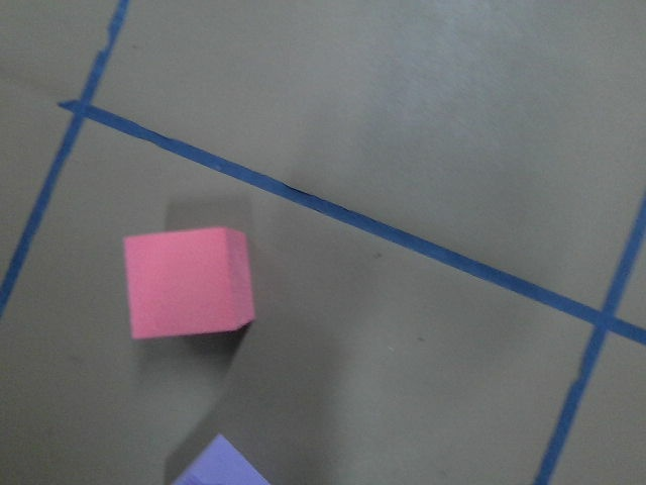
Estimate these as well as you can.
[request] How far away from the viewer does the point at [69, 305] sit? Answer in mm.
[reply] 338
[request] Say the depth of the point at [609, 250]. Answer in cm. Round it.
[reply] 32
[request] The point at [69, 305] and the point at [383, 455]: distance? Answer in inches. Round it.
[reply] 10
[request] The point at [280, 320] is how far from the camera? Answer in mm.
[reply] 328
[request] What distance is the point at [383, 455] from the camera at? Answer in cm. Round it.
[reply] 32
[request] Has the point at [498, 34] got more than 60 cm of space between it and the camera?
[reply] No
